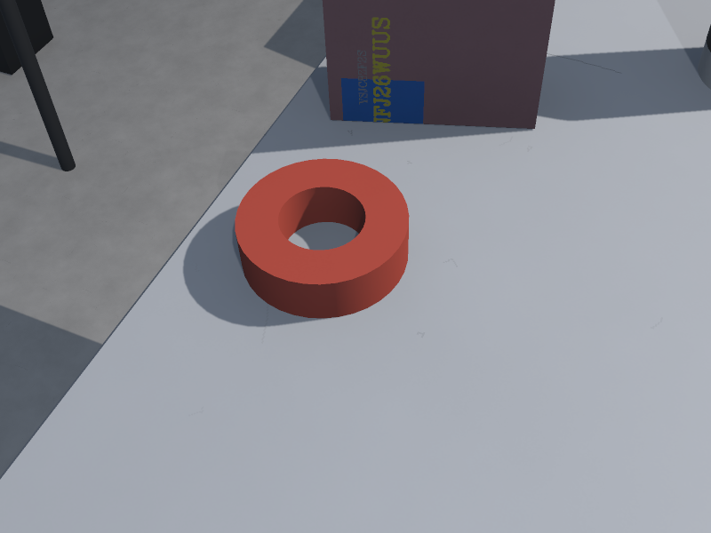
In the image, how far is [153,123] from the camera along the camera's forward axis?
5.878 ft

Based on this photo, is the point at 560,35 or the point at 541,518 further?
the point at 560,35

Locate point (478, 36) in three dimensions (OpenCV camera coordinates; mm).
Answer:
(48, -90, 345)

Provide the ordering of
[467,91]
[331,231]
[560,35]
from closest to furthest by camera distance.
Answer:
[331,231] → [467,91] → [560,35]

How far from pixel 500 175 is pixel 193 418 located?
6.26 inches

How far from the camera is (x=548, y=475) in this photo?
271 millimetres

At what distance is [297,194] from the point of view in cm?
32.9

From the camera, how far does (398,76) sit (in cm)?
36.3

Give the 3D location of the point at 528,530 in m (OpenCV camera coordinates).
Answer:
(0.051, 0.078, 0.260)

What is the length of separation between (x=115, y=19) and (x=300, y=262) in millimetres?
1908

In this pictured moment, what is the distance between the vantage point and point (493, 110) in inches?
14.62

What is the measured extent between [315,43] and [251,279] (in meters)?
1.714

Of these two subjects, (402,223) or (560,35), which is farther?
(560,35)

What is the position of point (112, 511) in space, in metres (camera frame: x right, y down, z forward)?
(-0.074, 0.075, 0.268)

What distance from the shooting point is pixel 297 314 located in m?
0.315

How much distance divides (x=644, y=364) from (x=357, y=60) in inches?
6.47

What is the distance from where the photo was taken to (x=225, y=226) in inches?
13.61

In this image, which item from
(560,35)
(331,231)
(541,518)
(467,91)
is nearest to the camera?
(541,518)

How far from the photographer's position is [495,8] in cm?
33.5

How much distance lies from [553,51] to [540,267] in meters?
0.135

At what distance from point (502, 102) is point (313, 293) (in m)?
0.126

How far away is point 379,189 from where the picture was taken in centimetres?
32.9

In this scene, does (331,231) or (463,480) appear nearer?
(463,480)
